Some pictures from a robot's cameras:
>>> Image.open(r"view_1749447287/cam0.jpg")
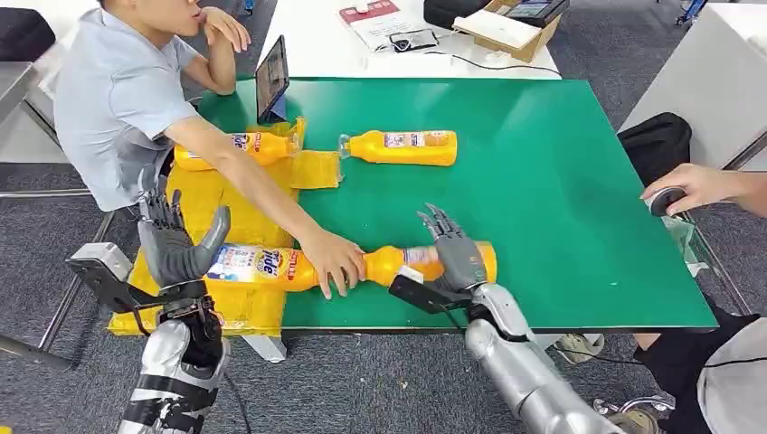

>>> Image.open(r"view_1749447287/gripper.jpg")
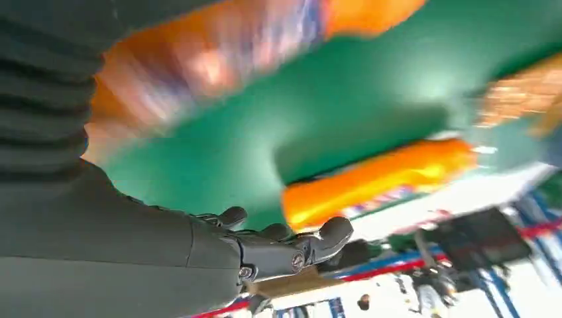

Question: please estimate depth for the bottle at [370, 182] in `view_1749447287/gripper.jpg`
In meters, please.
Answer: roughly 0.409 m

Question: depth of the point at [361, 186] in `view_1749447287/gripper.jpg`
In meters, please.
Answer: roughly 0.411 m

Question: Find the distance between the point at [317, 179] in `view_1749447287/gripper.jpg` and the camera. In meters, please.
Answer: roughly 0.433 m

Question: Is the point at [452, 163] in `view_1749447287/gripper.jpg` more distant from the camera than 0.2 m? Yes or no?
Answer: yes

